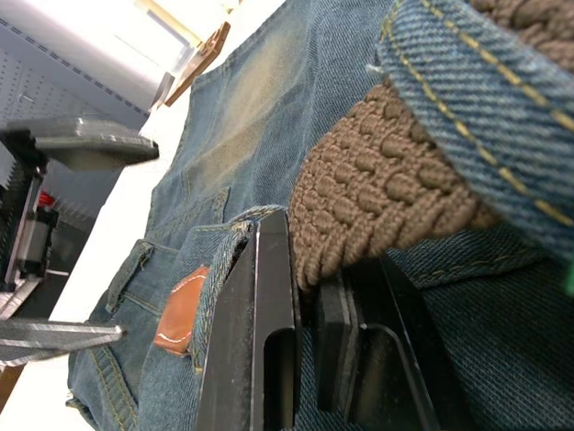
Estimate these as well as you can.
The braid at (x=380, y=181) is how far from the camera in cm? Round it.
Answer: 6
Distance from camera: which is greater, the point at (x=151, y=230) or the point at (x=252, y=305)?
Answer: point at (x=151, y=230)
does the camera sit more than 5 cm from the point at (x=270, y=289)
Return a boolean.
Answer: True
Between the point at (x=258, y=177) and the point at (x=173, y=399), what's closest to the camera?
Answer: point at (x=173, y=399)
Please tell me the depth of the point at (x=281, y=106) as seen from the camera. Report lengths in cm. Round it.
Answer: 22
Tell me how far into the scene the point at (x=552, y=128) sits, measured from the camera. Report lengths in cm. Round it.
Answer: 5
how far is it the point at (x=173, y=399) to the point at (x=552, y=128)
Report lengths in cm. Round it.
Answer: 14
